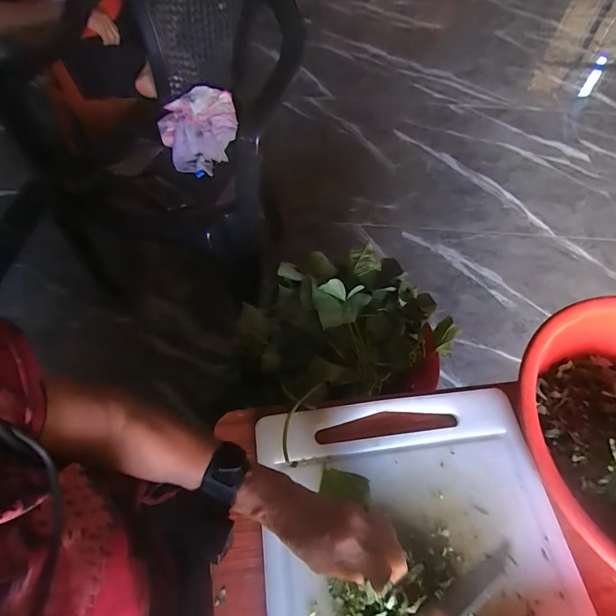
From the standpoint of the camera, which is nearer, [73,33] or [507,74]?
[73,33]

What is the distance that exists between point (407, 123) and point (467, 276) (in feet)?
2.19

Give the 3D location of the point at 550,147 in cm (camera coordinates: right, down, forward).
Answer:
(94.9, -62.8, 149.7)

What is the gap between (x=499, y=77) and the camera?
6.127 feet

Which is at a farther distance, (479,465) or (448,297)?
(448,297)

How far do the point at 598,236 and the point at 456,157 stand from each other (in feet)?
1.82

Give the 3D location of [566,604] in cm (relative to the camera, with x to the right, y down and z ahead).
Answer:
(27.1, 31.2, 40.2)

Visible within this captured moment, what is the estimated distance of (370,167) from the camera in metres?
1.37

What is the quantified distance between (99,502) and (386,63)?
177.7 centimetres

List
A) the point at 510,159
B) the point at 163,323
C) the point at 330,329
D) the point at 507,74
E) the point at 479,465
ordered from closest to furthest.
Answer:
the point at 479,465 < the point at 330,329 < the point at 163,323 < the point at 510,159 < the point at 507,74

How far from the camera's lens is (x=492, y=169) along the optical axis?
1443mm

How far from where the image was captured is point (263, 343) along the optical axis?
62.6cm

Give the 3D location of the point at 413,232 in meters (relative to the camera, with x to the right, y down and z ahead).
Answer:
(0.353, -0.252, 1.285)

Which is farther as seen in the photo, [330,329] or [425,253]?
[425,253]

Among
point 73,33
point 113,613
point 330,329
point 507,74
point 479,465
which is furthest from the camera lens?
point 507,74

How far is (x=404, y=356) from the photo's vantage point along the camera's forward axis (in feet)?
2.17

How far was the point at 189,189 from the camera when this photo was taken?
0.83 metres

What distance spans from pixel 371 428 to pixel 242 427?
0.17 meters

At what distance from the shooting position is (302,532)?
1.163 feet

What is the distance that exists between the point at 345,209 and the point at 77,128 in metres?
0.84

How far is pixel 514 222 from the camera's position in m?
1.32

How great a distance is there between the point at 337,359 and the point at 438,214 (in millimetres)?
891

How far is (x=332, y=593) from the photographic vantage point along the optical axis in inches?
15.89
